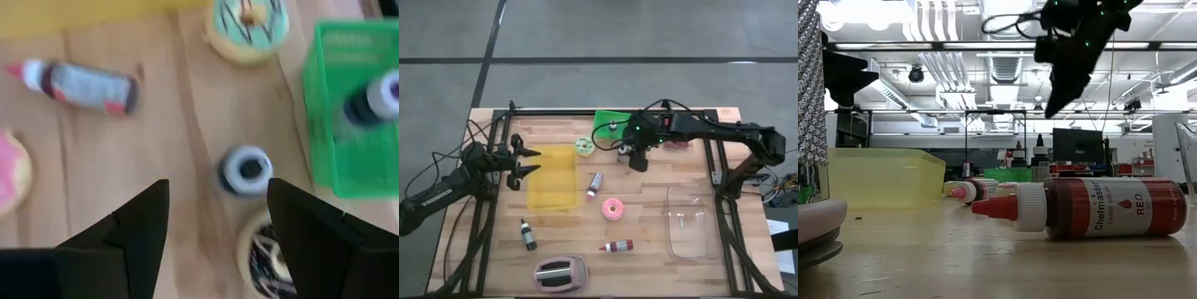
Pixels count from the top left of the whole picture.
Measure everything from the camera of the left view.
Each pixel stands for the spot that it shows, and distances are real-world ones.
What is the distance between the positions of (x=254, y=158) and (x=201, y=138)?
106 mm

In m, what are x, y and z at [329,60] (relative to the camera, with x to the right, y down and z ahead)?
(0.134, -0.092, 0.275)

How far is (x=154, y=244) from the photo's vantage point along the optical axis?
0.272 feet

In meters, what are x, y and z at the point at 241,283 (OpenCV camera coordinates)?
(0.038, 0.120, 0.241)

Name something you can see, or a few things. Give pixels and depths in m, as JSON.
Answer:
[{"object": "small white-capped dark bottle", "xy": [246, 169], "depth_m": 0.162}, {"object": "dark dropper bottle", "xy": [387, 95], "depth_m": 0.178}, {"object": "chocolate-striped donut", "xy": [269, 257], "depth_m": 0.219}]

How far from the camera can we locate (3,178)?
0.712 ft

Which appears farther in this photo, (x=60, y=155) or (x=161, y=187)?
(x=60, y=155)

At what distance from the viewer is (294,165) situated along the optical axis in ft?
0.86

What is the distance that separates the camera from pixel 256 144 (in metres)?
0.27

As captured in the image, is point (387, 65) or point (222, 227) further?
point (387, 65)

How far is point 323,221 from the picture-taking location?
6.9 centimetres

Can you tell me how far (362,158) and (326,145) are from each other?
8.0 cm

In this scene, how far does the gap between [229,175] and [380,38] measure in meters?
0.21

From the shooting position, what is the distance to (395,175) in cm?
26.5

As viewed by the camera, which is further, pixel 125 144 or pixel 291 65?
pixel 291 65

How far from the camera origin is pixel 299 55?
28.5cm

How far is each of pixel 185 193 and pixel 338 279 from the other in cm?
19.5

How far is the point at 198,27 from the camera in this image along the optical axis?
0.930ft
